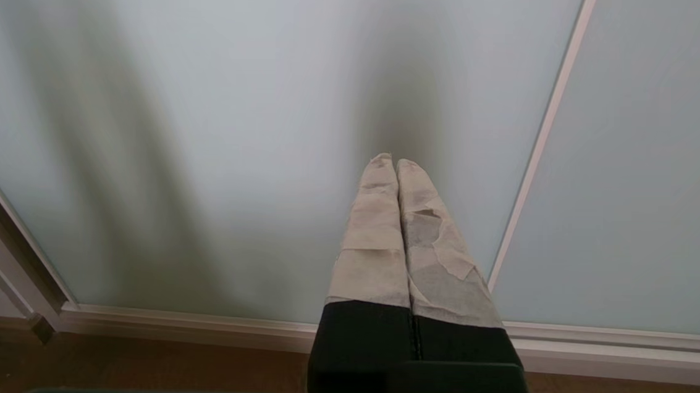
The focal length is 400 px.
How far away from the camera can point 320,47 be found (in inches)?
17.65

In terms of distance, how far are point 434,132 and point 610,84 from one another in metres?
0.208

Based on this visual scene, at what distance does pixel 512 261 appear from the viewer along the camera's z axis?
64.4 centimetres

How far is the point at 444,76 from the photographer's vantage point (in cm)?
45.9

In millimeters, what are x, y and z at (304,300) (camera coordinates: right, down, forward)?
(-83, 194, 743)

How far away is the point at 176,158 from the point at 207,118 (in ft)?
0.287

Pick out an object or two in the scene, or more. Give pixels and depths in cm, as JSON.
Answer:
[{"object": "sliding wardrobe door", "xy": [238, 123], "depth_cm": 51.8}, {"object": "brown wooden floor", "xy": [144, 369], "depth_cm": 79.6}]

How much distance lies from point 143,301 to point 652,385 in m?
1.066

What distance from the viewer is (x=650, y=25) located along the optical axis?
0.405 m

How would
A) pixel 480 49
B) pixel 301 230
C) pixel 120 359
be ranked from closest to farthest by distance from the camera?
1. pixel 480 49
2. pixel 301 230
3. pixel 120 359

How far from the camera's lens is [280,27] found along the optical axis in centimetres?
43.8

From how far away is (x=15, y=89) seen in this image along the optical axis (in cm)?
51.0

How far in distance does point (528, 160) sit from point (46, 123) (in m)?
0.651

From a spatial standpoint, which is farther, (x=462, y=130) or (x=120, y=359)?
(x=120, y=359)

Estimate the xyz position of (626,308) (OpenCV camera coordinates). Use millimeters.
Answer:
(503, 204, 707)

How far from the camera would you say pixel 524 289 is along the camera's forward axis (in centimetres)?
68.8

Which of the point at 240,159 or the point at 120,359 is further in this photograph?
the point at 120,359

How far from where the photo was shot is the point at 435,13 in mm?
416
